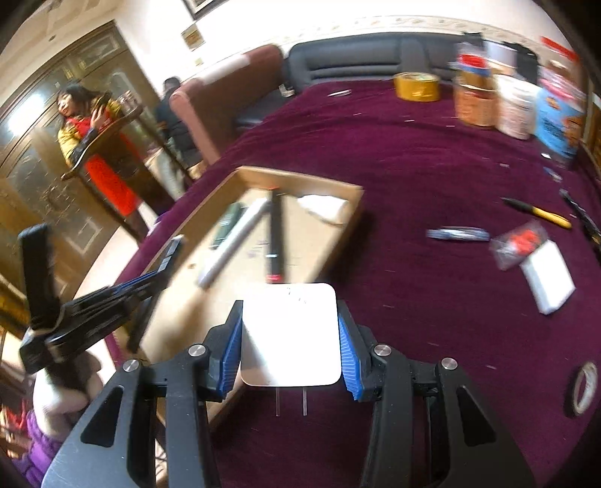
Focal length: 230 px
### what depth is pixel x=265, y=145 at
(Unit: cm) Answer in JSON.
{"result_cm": 42.1}

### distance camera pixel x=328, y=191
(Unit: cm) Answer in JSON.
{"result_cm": 25.0}

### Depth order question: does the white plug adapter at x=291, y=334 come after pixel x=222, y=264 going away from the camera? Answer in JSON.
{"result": false}

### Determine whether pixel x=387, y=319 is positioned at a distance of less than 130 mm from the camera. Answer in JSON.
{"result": false}

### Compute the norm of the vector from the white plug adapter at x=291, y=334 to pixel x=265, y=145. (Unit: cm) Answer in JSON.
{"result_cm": 40.2}

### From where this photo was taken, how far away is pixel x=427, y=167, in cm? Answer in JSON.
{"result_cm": 25.5}

